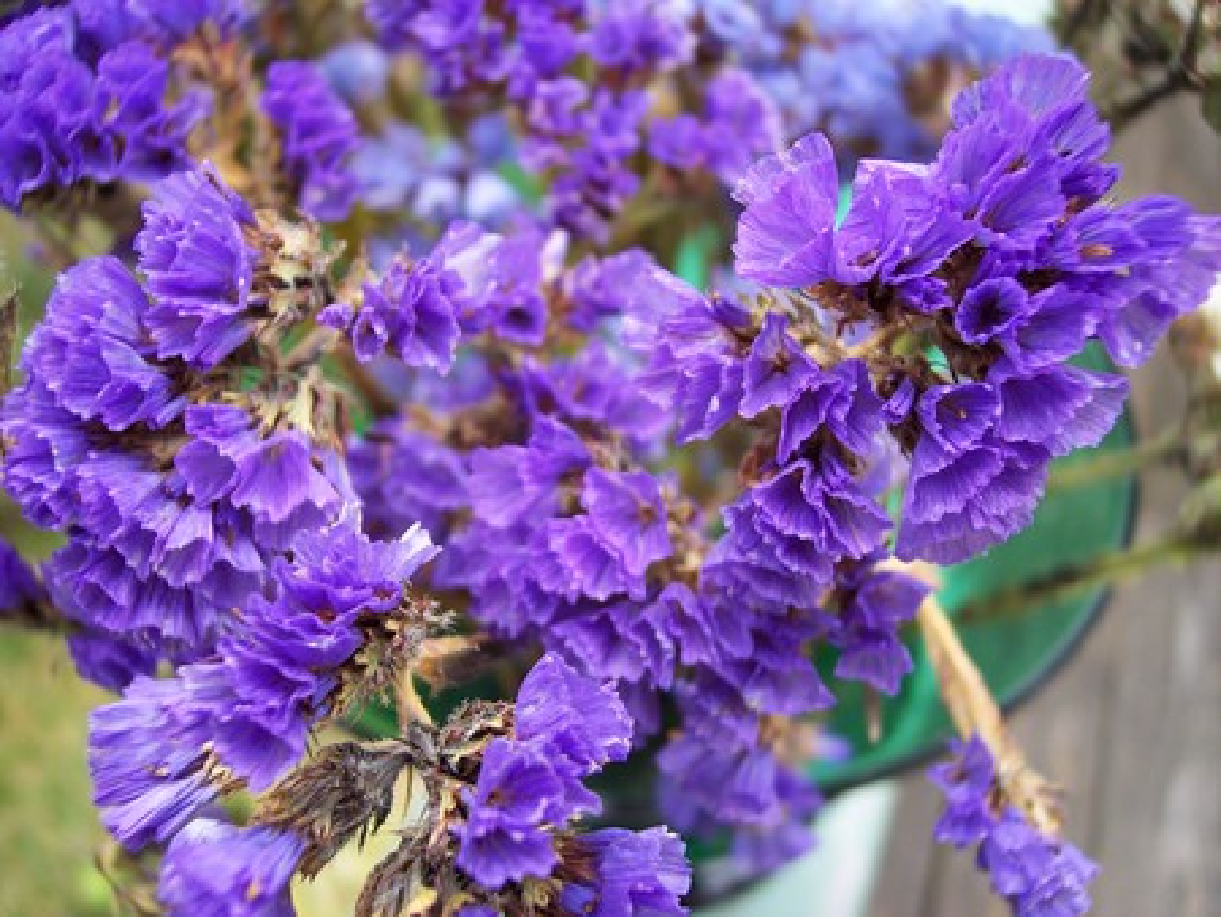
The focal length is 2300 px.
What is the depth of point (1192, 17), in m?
0.241
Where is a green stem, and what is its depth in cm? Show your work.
Position in the image: (1081, 579)
Opposite edges: (956, 619), (1211, 546)
Size in the image = √((1211 − 956)² + (619 − 546)²) = 265 px
Actual size ≈ 3.3 cm
Distance from the camera = focal length × actual size ÷ size in the image = 2300 × 3.3 ÷ 265 = 28.6 cm
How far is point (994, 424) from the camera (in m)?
0.202
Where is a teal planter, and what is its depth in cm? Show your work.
Position in the image: (994, 638)
Opposite edges: (837, 790), (1130, 421)
Size in the image = √((1130 − 837)² + (790 − 421)²) = 471 px
Actual size ≈ 6.3 cm
Distance from the camera = focal length × actual size ÷ size in the image = 2300 × 6.3 ÷ 471 = 30.8 cm
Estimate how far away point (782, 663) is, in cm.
22.8
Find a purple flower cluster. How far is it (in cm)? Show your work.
Position in the image: (245, 687)
Opposite edges: (104, 823), (419, 530)
Size in the image = √((419 − 104)² + (823 − 530)²) = 430 px
Actual size ≈ 3.8 cm
Distance from the camera = focal length × actual size ÷ size in the image = 2300 × 3.8 ÷ 430 = 20.3 cm
